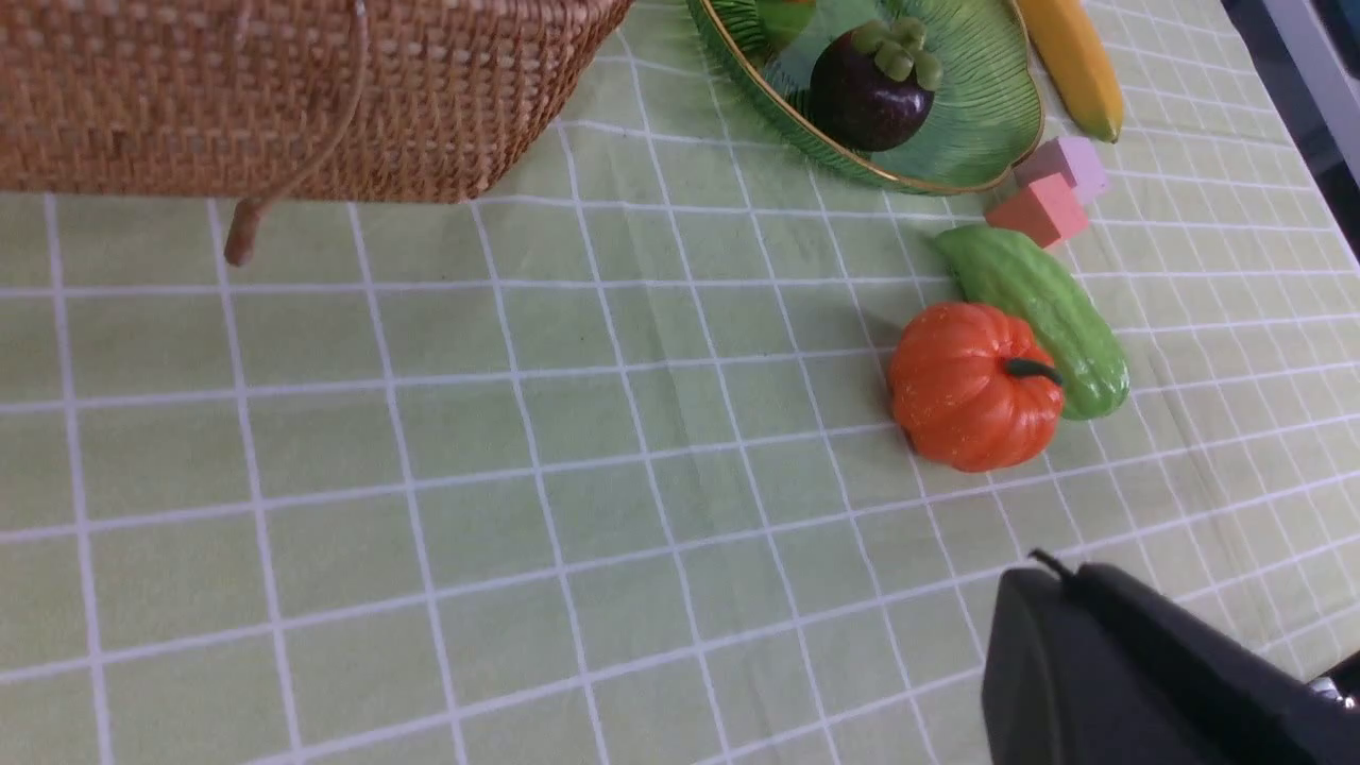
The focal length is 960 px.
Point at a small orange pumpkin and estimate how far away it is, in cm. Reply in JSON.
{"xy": [974, 384], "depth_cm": 42.5}
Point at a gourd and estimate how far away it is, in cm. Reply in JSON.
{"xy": [1013, 277], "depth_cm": 48.7}
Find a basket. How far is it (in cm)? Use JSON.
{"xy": [257, 99], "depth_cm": 29.0}
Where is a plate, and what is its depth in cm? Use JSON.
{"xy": [767, 35], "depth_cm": 51.5}
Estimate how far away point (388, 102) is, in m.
0.306
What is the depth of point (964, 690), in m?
0.415
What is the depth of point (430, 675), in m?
0.308
